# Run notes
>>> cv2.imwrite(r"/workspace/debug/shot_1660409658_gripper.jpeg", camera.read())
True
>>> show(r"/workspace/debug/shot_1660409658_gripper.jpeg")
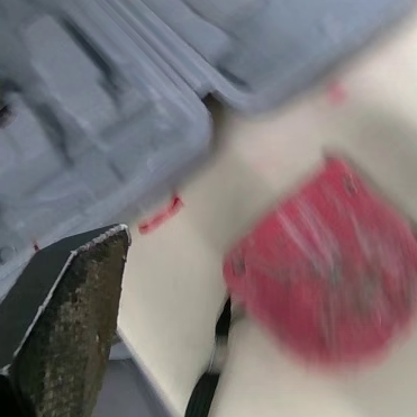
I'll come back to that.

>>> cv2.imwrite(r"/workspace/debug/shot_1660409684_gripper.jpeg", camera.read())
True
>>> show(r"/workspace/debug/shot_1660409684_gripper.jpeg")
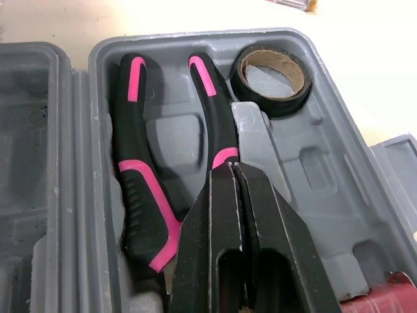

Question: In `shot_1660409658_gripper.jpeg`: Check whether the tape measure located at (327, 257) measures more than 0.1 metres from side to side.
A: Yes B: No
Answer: B

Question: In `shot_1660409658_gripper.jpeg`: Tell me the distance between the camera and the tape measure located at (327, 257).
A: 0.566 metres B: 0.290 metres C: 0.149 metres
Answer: C

